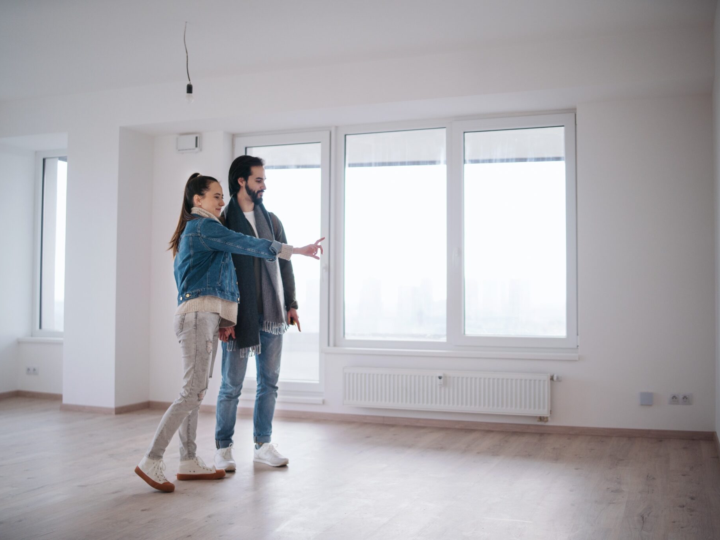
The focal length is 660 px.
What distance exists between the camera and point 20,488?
10.4 ft

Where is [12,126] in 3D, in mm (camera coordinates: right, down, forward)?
(-3072, -1267, 5888)

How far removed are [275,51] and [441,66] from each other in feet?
3.75

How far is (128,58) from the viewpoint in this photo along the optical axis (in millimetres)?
4709

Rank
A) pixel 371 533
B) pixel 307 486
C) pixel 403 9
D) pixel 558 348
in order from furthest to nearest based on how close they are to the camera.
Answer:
pixel 558 348, pixel 403 9, pixel 307 486, pixel 371 533

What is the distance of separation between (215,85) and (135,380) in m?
2.49

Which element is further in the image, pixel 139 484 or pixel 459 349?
pixel 459 349

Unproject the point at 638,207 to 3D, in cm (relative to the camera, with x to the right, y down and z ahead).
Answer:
(185, -41, 431)

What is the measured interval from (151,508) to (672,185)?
3.62m

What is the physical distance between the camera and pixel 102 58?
15.4 ft

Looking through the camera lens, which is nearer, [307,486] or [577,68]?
[307,486]

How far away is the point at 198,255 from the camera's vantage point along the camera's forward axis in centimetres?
307

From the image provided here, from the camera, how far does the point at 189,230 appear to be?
10.0 feet

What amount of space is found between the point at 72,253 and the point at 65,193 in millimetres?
1204

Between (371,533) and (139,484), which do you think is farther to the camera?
(139,484)

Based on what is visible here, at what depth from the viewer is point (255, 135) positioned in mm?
5526

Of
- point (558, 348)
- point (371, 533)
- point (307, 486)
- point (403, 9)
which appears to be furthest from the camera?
point (558, 348)

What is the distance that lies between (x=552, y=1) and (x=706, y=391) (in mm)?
2590

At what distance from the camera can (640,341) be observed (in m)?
4.28

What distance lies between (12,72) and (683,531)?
17.4 feet

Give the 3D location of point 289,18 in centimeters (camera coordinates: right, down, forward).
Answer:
(-42, -150, 393)

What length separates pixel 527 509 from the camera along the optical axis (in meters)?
2.78

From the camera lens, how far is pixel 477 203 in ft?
16.0
